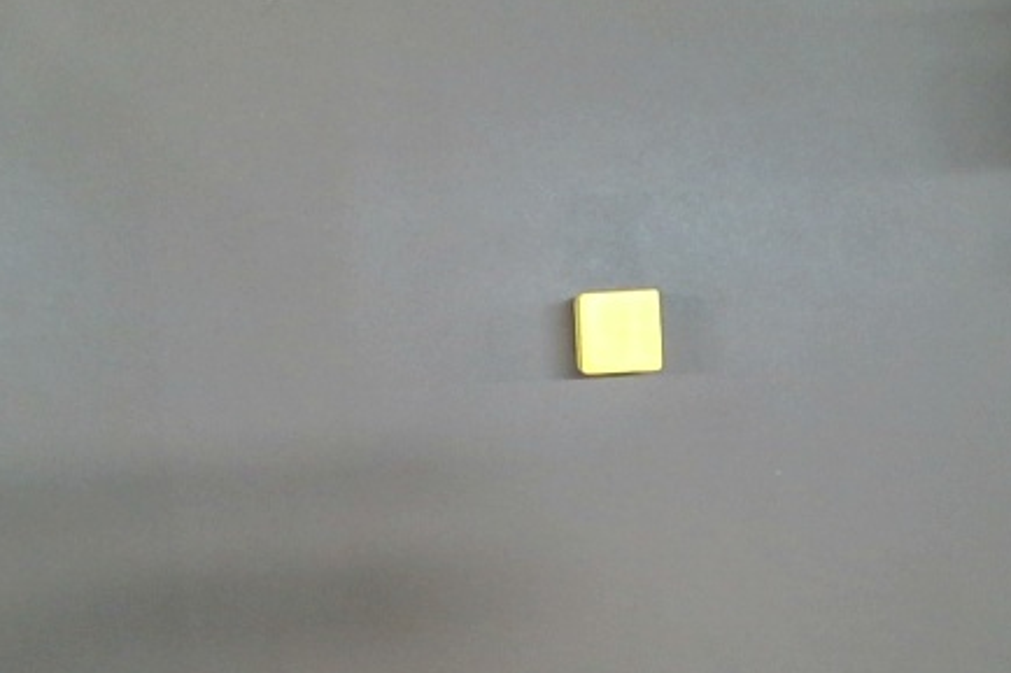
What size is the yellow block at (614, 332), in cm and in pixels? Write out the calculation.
Actual size: about 5.3 cm
Opposite edges: (575, 334), (661, 330)
Size in the image = sqrt((661 - 575)^2 + (334 - 330)^2) = 86 px
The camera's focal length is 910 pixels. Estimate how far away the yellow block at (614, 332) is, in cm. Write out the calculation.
Distance from the camera = focal length * actual size / size in the image = 910 * 5.3 / 86 = 56.1 cm
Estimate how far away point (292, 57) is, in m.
0.58
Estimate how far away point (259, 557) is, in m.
0.61
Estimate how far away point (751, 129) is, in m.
0.58
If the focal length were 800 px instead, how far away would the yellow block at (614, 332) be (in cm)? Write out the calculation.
Distance from the camera = focal length * actual size / size in the image = 800 * 5.3 / 86 = 49.3 cm
